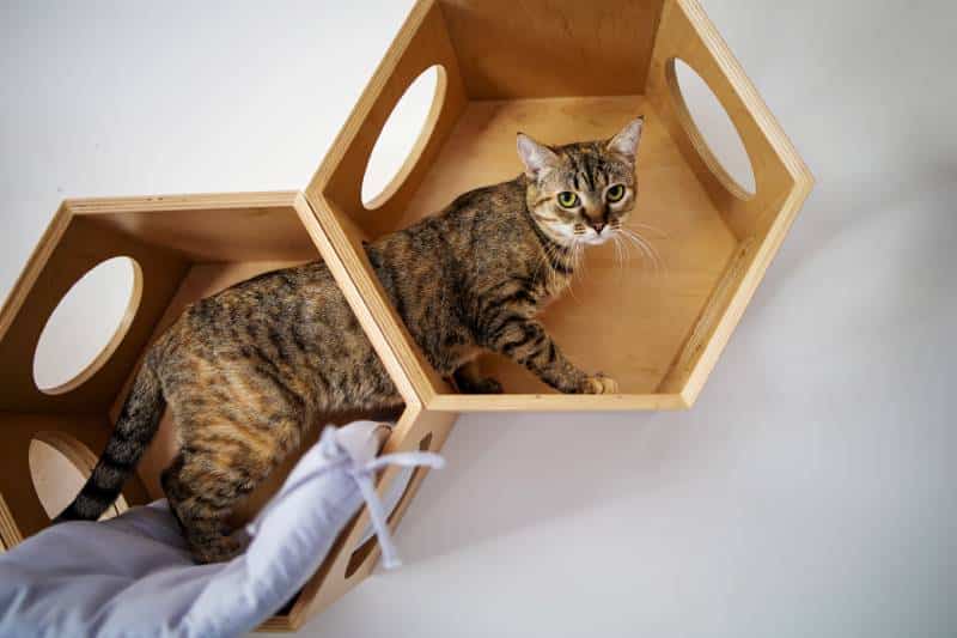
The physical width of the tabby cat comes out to 5.7in.
